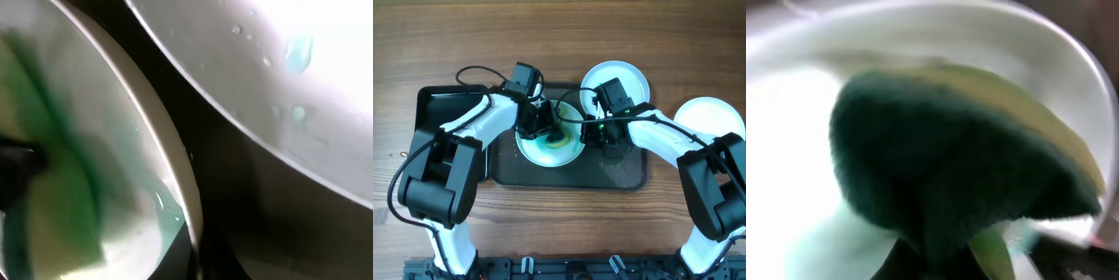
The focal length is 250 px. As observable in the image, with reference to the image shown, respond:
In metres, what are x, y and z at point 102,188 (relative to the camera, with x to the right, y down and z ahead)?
(-0.040, 0.023, 0.122)

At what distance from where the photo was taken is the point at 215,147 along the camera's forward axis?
0.09m

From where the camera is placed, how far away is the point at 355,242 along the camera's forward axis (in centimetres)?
7.2

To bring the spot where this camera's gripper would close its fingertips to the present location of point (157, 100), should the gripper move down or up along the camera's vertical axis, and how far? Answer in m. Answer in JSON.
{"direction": "up", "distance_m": 0.048}

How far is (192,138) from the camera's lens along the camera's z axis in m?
0.09

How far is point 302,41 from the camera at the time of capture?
0.06m

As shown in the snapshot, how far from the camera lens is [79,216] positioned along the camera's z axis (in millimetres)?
120

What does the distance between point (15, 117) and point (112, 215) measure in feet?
0.20

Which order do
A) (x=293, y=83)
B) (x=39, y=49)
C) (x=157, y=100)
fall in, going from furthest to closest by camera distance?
(x=39, y=49) > (x=157, y=100) > (x=293, y=83)

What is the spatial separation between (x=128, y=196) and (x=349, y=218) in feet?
0.28

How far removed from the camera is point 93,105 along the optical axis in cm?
10.7

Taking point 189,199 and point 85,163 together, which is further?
point 85,163

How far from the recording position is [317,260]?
8.0cm

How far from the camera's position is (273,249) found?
0.285 feet

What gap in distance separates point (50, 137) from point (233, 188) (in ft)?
0.28

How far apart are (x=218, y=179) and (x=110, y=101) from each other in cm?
5.3

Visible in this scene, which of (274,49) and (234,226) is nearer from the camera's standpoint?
(274,49)

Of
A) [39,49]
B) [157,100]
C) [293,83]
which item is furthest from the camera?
[39,49]

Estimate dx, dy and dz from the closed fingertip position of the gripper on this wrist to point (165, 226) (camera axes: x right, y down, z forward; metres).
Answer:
(-0.014, 0.002, 0.013)

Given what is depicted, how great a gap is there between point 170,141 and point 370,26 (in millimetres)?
62

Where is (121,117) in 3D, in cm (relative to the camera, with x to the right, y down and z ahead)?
(-2.6, -0.9, 10.2)

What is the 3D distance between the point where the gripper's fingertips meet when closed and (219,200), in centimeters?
1.4

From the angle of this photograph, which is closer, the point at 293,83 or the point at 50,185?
the point at 293,83

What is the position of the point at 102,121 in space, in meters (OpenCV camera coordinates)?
(-0.035, -0.008, 0.109)

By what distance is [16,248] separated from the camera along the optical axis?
4.22 inches

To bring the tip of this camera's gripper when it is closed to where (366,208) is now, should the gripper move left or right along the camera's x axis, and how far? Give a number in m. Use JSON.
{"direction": "right", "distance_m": 0.045}
